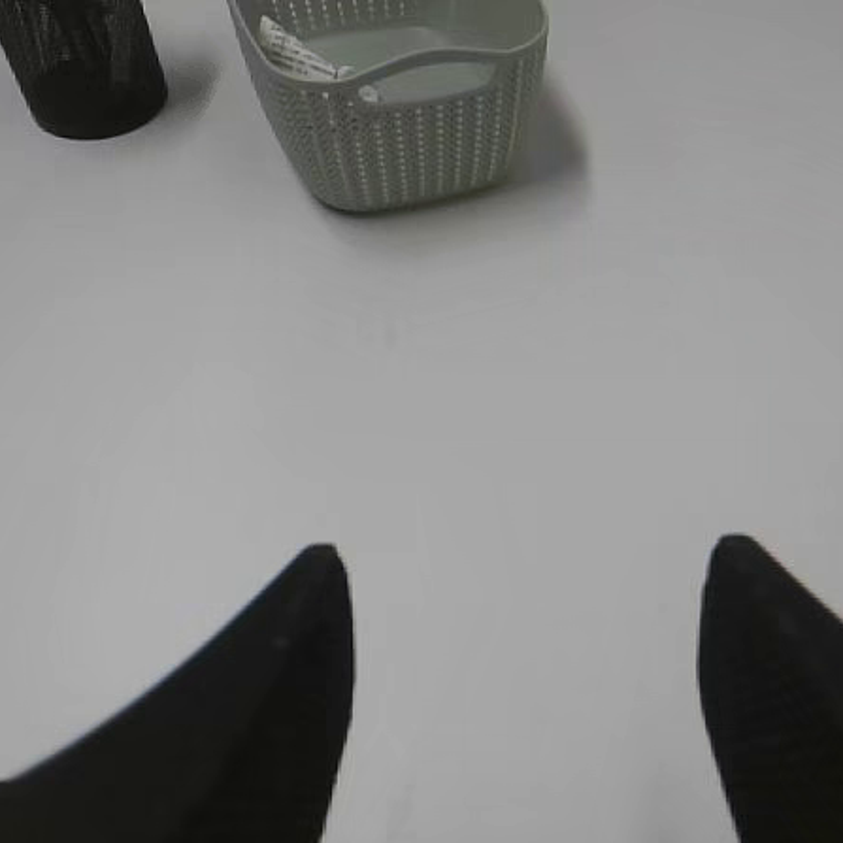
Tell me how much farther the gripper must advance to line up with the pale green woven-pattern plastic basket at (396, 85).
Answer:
That'd be 38.8 centimeters.
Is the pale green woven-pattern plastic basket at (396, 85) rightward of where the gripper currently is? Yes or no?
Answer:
No
